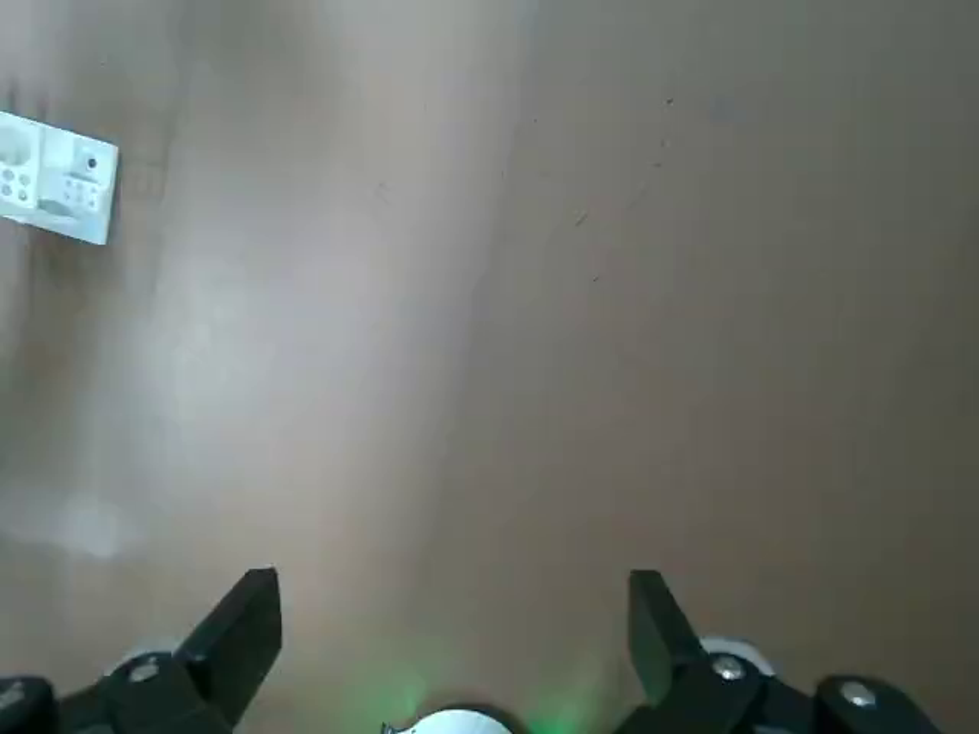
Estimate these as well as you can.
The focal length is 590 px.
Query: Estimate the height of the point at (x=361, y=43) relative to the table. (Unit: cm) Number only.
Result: 0.0
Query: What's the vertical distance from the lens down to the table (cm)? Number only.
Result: 57.7
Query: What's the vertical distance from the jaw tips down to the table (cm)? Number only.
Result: 43.5
